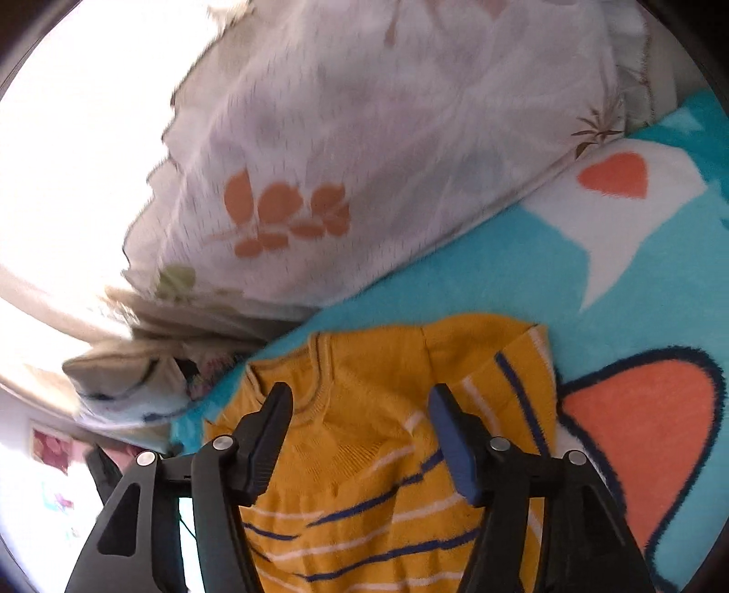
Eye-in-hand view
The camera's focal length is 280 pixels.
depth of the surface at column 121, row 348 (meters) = 0.258
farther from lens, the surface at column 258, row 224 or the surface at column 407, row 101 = surface at column 258, row 224
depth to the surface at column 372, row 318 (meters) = 0.227
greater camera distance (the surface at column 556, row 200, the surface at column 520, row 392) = surface at column 556, row 200
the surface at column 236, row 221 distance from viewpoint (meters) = 0.147
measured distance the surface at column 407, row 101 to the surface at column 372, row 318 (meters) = 0.164
